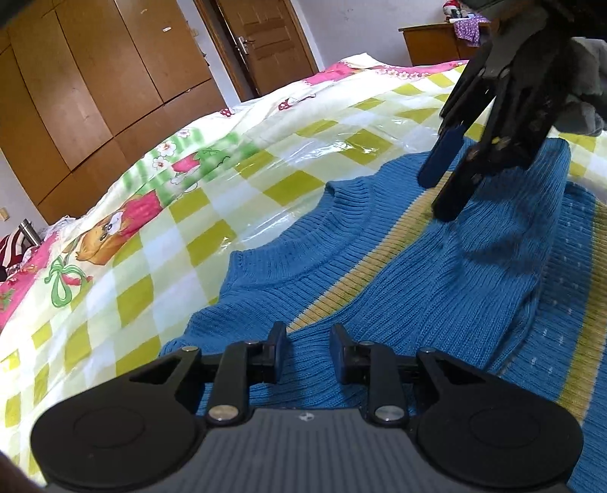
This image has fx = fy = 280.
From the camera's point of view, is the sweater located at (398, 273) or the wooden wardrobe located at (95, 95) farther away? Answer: the wooden wardrobe
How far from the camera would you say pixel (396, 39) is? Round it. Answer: approx. 1.6 meters
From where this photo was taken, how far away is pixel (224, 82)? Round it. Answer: approx. 2.1 meters
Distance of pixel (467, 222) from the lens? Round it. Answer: approx. 0.2 meters
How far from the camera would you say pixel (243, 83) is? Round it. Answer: approx. 2.3 meters
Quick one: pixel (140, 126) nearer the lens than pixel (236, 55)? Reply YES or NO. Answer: YES
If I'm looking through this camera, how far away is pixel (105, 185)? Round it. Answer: approx. 1.6 meters
